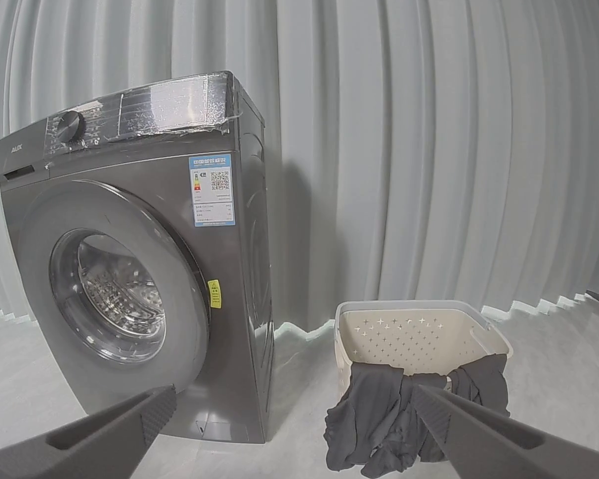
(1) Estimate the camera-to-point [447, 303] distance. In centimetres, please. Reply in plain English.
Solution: The distance between the lens and point [447, 303] is 64.3 cm.
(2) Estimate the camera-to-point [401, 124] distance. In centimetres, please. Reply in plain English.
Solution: The distance between the lens and point [401, 124] is 90.8 cm.
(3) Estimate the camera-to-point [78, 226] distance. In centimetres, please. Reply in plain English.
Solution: The distance between the lens and point [78, 226] is 37.2 cm.
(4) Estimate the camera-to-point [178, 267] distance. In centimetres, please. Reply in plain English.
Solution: The distance between the lens and point [178, 267] is 37.1 cm.
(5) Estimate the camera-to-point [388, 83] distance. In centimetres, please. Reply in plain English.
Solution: The distance between the lens and point [388, 83] is 83.6 cm.
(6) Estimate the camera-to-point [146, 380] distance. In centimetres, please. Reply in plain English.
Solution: The distance between the lens and point [146, 380] is 46.3 cm.
